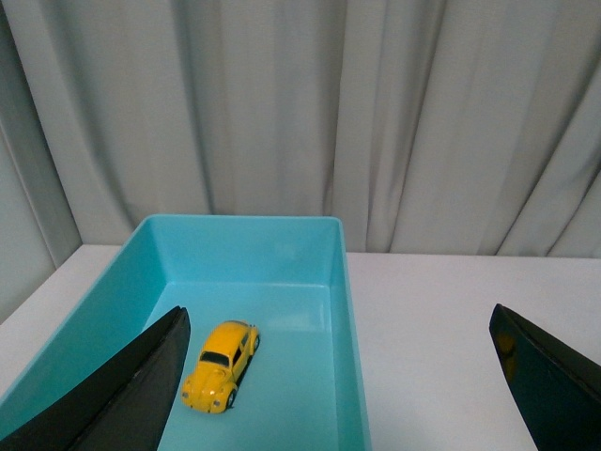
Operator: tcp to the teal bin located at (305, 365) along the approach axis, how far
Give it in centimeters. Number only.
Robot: 18.6
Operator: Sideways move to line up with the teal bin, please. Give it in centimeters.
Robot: 0.3 to the left
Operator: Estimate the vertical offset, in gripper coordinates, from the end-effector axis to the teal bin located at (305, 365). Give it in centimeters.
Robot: 24.3 down
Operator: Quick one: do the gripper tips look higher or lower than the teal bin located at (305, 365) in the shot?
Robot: higher
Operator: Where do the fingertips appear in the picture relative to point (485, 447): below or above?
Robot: above
